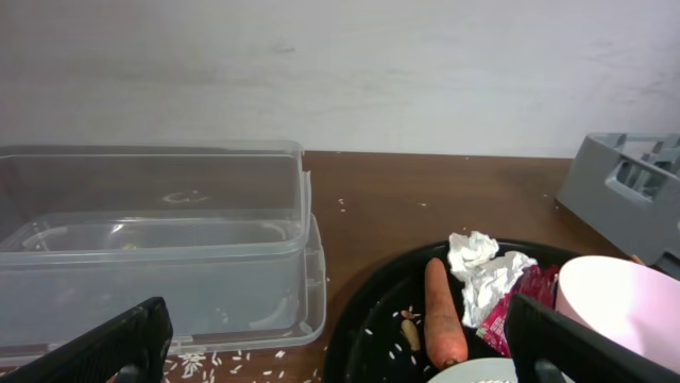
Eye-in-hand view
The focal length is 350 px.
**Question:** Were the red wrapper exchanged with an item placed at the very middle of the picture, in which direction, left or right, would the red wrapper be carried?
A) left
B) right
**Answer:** A)

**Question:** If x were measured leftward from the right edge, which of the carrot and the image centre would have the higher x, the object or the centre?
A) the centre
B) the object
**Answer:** A)

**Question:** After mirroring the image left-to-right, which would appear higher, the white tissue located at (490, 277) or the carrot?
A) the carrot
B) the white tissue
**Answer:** B)

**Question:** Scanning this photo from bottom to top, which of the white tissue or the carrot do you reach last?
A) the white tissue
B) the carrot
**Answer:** A)

